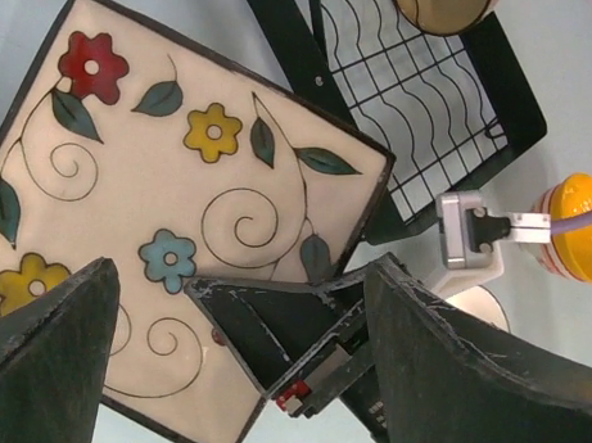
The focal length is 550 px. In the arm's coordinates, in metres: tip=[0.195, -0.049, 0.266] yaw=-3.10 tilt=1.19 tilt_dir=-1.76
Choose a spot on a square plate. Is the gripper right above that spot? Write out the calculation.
Square plate: pixel (165, 167)
Going straight down, the gripper lands at: (48, 314)
Offset right in the image ≈ 0.043 m
Offset up in the image ≈ 0.083 m
Image right, in the arm's axes = (cos(yaw), sin(yaw)) = (cos(-3.10), sin(-3.10)) = (-0.999, -0.042)
Image up, in the arm's axes = (-sin(yaw), cos(yaw)) = (0.042, -0.999)
Move = offset right · image right + offset up · image up = 0.043 · (-0.999, -0.042) + 0.083 · (0.042, -0.999) = (-0.039, -0.085) m
New position = tip + move = (0.195, -0.049) + (-0.039, -0.085) = (0.156, -0.134) m
Length of the move = √((-0.039)² + (-0.085)²) = 0.094 m
Lined up (within 0.02 m)? 0.094 ≥ 0.02, so no
